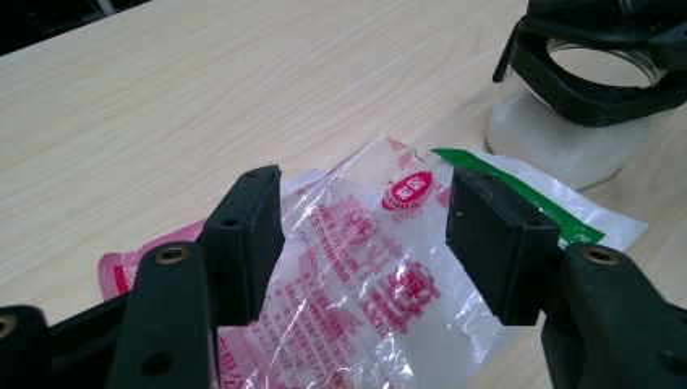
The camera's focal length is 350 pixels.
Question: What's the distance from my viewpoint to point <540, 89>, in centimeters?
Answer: approx. 18.7 centimeters

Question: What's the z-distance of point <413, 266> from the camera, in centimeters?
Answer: approx. 15.0 centimeters

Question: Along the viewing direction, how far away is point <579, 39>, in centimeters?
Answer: approx. 17.6 centimeters

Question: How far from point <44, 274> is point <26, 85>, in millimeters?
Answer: approx. 237 millimeters

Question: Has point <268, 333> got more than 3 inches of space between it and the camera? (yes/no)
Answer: yes

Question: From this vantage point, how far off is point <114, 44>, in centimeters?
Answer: approx. 38.1 centimeters

